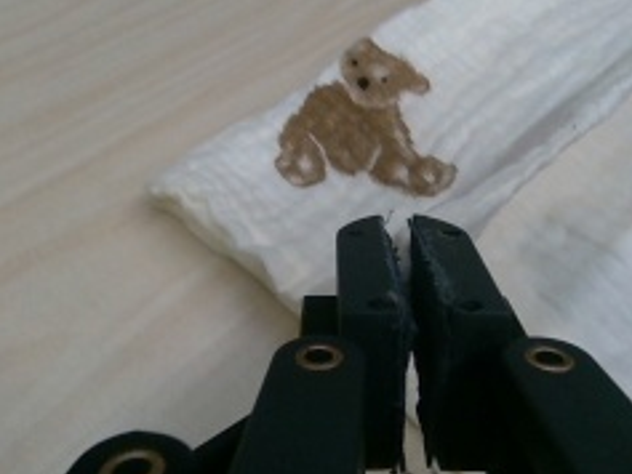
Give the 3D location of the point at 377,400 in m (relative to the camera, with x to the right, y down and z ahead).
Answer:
(0.008, 0.022, 0.079)

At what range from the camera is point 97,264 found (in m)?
0.180

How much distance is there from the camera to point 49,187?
0.643 ft

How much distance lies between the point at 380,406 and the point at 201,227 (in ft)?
0.381

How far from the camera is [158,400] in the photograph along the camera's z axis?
0.158m

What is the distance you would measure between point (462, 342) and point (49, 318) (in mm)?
135

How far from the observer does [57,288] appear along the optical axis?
176mm

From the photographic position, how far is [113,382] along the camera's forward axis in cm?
16.0

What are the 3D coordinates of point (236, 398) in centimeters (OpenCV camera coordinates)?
(-2.1, 4.3, 15.8)

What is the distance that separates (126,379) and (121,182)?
2.74 inches

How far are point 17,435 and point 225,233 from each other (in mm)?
77

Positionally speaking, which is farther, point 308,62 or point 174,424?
point 308,62

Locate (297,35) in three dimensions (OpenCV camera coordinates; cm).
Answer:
(-0.8, -8.4, 24.2)

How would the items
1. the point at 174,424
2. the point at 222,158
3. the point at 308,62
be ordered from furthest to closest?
the point at 308,62 → the point at 222,158 → the point at 174,424

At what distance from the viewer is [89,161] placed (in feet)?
0.664

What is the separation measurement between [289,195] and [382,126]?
0.150 ft

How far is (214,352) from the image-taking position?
0.542ft

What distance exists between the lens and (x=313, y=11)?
0.251 metres

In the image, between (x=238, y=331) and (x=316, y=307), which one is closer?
(x=316, y=307)

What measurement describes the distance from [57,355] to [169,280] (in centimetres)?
3.6

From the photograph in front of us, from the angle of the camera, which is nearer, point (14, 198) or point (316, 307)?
point (316, 307)

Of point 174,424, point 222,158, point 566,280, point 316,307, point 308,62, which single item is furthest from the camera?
point 308,62

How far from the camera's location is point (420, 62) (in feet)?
0.747
